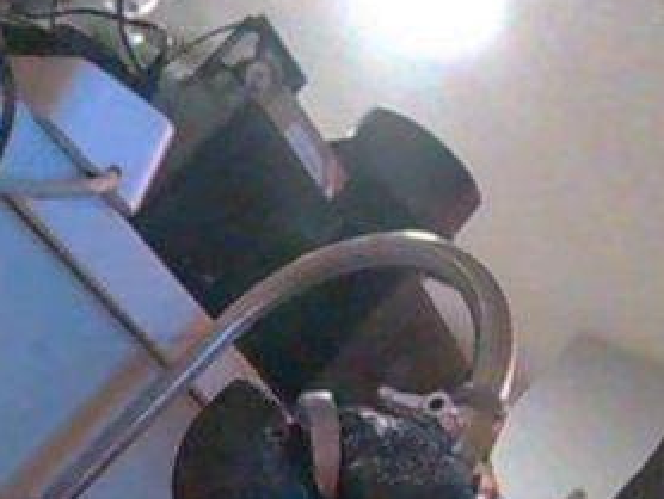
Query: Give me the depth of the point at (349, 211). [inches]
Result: 31.2
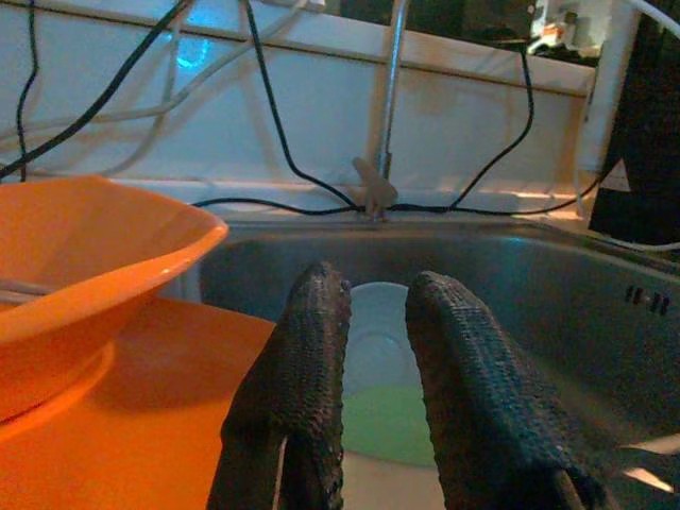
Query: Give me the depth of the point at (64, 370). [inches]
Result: 6.0
